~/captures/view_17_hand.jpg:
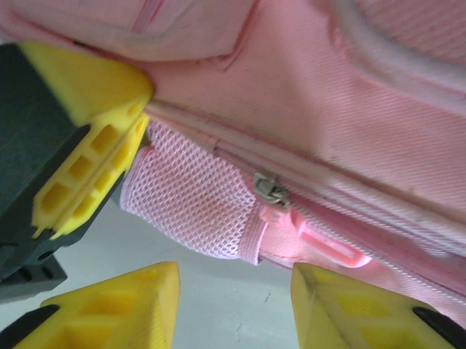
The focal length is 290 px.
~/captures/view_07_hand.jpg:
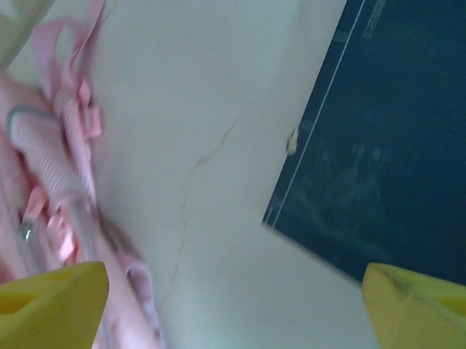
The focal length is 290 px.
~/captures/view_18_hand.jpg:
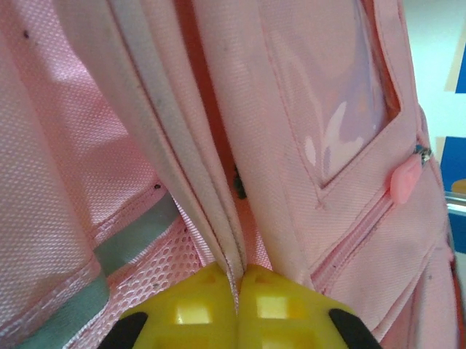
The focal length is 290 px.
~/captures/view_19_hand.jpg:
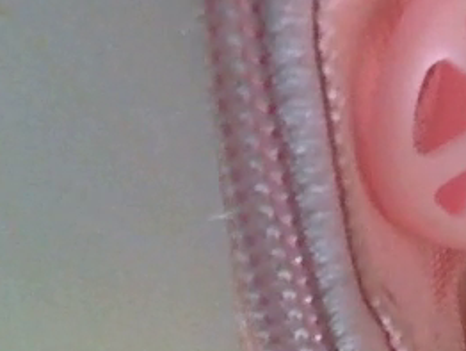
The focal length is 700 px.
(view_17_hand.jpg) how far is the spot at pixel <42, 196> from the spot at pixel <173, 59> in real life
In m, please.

~0.062 m.

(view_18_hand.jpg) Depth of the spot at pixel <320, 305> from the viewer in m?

~0.065 m.

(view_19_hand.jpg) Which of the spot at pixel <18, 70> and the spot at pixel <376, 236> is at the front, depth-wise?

The spot at pixel <376, 236>.

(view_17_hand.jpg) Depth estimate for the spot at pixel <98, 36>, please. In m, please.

~0.110 m.

